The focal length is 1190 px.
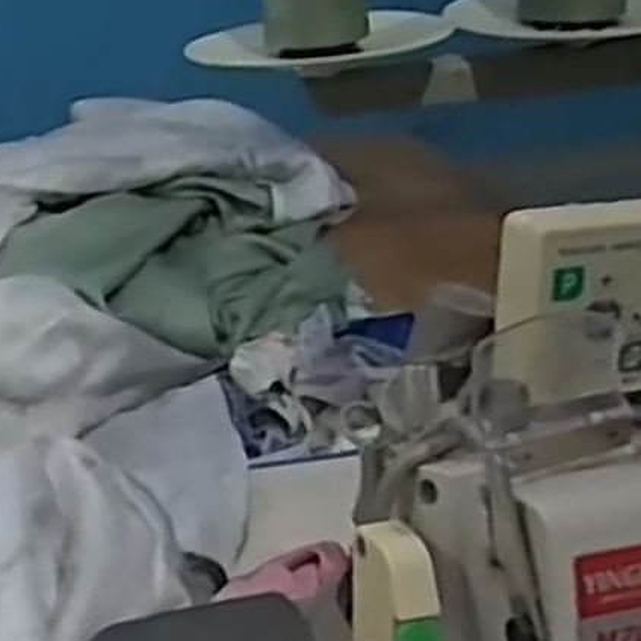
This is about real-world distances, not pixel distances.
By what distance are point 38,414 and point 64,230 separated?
213 mm

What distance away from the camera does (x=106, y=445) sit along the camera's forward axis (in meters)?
0.851

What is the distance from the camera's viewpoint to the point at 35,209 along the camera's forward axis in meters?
1.040

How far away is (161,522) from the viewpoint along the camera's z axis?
1.868 feet

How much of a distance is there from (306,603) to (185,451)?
1.105ft

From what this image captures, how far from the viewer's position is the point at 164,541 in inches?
21.85

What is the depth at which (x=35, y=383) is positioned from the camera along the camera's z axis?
2.787 feet

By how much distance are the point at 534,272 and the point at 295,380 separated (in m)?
0.495

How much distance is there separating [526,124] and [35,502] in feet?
3.108

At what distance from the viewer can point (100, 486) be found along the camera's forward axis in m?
0.557

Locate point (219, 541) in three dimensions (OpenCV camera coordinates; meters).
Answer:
(-0.058, 0.125, 0.673)

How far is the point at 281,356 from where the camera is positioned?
927mm

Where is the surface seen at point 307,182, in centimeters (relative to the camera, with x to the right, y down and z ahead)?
(-1.3, -12.6, 108.6)

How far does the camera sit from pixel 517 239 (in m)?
0.415

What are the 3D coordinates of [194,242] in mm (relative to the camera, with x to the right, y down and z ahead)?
(-112, -69, 1040)

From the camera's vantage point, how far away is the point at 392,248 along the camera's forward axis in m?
1.143
